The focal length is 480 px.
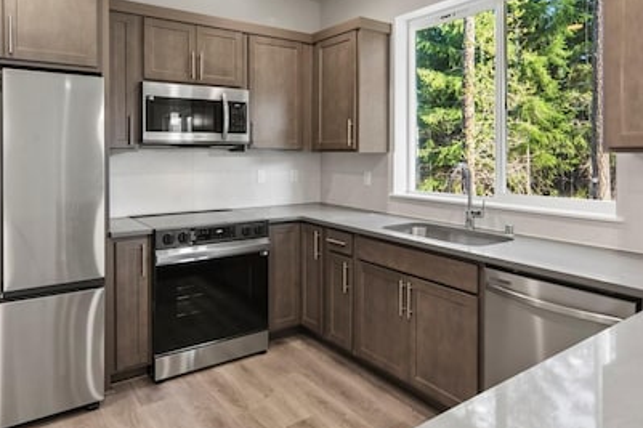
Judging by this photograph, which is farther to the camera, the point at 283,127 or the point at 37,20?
the point at 283,127

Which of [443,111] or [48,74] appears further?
[443,111]

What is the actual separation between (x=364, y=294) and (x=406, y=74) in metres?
1.69

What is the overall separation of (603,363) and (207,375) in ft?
8.03

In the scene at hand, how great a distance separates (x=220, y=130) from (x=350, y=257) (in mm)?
1250

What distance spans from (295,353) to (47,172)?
1.95m

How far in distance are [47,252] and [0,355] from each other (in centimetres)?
52

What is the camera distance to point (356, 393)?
2850mm

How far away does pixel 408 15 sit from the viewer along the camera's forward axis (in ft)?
11.3

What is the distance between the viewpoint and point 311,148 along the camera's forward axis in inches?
154

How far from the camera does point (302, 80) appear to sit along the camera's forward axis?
380 cm

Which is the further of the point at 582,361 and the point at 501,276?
the point at 501,276

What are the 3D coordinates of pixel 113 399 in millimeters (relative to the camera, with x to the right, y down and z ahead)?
(-1167, 1029, 2751)

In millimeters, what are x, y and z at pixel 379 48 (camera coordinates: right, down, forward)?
(428, -1240, 3536)

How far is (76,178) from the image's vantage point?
2.42 metres

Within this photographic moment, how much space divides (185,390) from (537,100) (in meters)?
2.65

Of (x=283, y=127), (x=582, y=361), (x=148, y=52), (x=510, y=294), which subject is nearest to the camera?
(x=582, y=361)

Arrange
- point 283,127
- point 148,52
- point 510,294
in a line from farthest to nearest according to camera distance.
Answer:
1. point 283,127
2. point 148,52
3. point 510,294

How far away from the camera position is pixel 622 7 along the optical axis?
1.96 m

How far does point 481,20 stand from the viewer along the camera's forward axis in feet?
10.1

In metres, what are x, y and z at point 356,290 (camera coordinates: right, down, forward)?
(0.22, 0.48, 3.10)

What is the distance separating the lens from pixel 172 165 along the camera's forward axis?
3537 mm

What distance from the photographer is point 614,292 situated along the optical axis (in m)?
1.83
